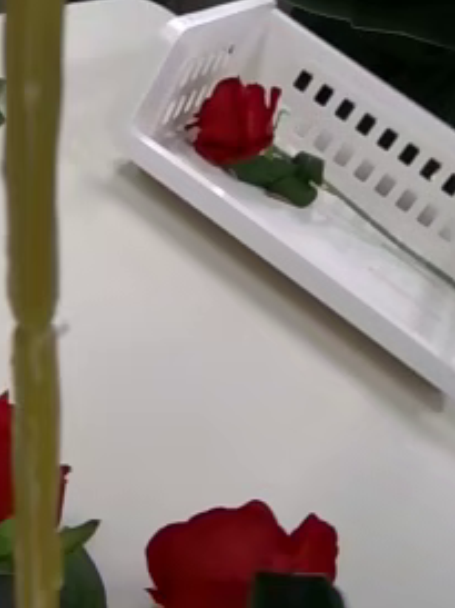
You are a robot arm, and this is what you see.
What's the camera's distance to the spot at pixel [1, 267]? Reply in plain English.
Maybe 518 mm.
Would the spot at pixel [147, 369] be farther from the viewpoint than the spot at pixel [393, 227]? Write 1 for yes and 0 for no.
0
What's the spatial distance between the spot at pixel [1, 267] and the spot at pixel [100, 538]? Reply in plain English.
180 mm or so.
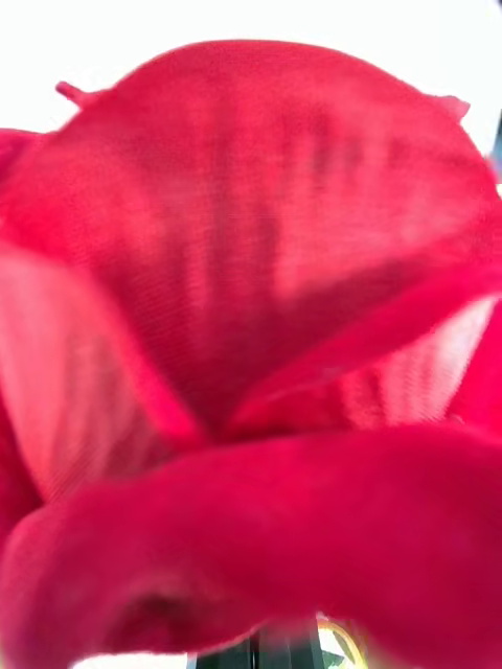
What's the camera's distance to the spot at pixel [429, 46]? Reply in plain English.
Maybe 307 mm.
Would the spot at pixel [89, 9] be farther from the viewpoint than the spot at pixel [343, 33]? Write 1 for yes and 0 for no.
0
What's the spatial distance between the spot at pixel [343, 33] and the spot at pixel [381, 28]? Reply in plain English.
35 mm or so.
